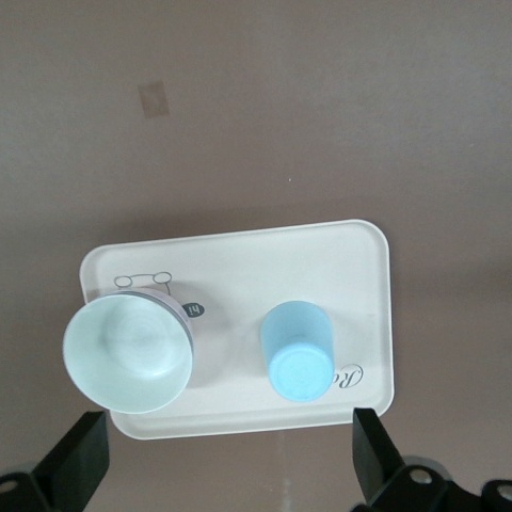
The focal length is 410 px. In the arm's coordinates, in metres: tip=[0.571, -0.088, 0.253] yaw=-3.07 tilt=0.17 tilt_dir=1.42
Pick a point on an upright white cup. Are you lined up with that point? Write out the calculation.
Upright white cup: at (128, 352)
Going straight down, the gripper lands at: (257, 258)
Error right in the image ≈ -0.132 m
Error up in the image ≈ -0.094 m
Image right, in the arm's axes = (cos(yaw), sin(yaw)) = (cos(-3.07), sin(-3.07)) = (-0.997, -0.072)
Image up, in the arm's axes = (-sin(yaw), cos(yaw)) = (0.072, -0.997)
Move = error right × image right + error up × image up = -0.132 × (-0.997, -0.072) + (-0.094) × (0.072, -0.997) = (0.125, 0.103) m
New position = tip + move = (0.571, -0.088) + (0.125, 0.103) = (0.696, 0.015) m
Length of the move = √(0.125² + 0.103²) = 0.162 m
Lined up (within 0.02 m)? 0.162 ≥ 0.02, so no
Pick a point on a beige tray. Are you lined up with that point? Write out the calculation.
Beige tray: at (266, 255)
Going straight down, the gripper lands at: (257, 258)
Error right in the image ≈ 0.009 m
Error up in the image ≈ 0.002 m
Image right, in the arm's axes = (cos(yaw), sin(yaw)) = (cos(-3.07), sin(-3.07)) = (-0.997, -0.072)
Image up, in the arm's axes = (-sin(yaw), cos(yaw)) = (0.072, -0.997)
Move = error right × image right + error up × image up = 0.009 × (-0.997, -0.072) + 0.002 × (0.072, -0.997) = (-0.009, -0.003) m
New position = tip + move = (0.571, -0.088) + (-0.009, -0.003) = (0.562, -0.091) m
Length of the move = √((-0.009)² + (-0.003)²) = 0.009 m
Lined up (within 0.02 m)? 0.009 < 0.02, so yes
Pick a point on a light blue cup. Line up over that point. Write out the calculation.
Light blue cup: at (299, 350)
Going straight down, the gripper lands at: (257, 258)
Error right in the image ≈ 0.037 m
Error up in the image ≈ -0.058 m
Image right, in the arm's axes = (cos(yaw), sin(yaw)) = (cos(-3.07), sin(-3.07)) = (-0.997, -0.072)
Image up, in the arm's axes = (-sin(yaw), cos(yaw)) = (0.072, -0.997)
Move = error right × image right + error up × image up = 0.037 × (-0.997, -0.072) + (-0.058) × (0.072, -0.997) = (-0.041, 0.055) m
New position = tip + move = (0.571, -0.088) + (-0.041, 0.055) = (0.530, -0.033) m
Length of the move = √((-0.041)² + 0.055²) = 0.069 m
Lined up already (within 0.02 m)? 0.069 ≥ 0.02, so no
